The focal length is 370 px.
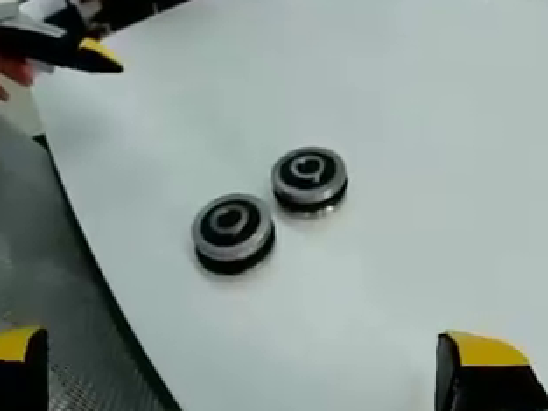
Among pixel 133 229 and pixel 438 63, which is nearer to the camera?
pixel 133 229

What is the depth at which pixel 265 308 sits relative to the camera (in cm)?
17.1

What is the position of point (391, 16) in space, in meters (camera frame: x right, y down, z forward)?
(0.151, -0.229, 0.402)

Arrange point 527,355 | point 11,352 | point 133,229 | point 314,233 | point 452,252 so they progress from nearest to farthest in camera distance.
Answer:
1. point 11,352
2. point 527,355
3. point 452,252
4. point 314,233
5. point 133,229

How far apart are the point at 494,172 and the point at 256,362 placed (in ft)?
0.578

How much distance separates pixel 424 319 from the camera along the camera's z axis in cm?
15.3

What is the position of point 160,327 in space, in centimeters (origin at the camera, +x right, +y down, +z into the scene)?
(-5.4, 6.2, 17.0)

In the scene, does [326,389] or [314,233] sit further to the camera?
[314,233]

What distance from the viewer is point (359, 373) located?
0.466 ft

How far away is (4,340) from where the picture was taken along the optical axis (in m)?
0.082

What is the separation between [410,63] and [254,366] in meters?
0.289

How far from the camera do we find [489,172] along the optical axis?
204 mm

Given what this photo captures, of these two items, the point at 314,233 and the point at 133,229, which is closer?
the point at 314,233

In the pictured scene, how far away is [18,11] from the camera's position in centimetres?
24.3

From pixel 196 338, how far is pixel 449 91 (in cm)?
25.9

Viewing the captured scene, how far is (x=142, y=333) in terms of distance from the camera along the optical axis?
16.8 cm

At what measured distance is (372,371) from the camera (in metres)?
0.142

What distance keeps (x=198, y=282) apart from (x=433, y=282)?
0.382 feet

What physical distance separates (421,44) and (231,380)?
1.144 ft

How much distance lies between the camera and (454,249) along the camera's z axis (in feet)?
0.573

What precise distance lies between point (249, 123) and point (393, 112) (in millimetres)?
111

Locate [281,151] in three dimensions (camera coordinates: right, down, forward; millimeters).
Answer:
(5, -37, 251)

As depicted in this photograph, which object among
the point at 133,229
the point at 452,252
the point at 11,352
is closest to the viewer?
the point at 11,352
